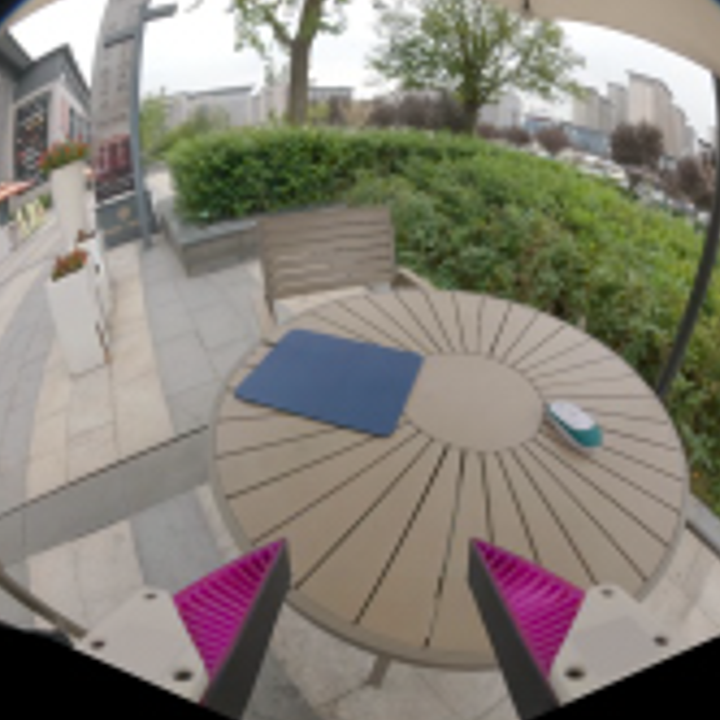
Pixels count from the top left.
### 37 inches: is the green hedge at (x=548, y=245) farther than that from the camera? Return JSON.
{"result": true}

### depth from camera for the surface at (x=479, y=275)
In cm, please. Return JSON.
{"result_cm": 231.3}

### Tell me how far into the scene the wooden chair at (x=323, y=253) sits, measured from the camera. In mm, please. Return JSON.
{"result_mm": 1252}

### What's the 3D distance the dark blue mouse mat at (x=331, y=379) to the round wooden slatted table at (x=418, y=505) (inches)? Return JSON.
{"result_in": 10.0}

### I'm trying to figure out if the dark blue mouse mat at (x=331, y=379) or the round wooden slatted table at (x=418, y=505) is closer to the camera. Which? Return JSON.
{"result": "round wooden slatted table"}

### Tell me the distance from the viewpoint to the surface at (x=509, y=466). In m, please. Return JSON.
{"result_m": 0.456}

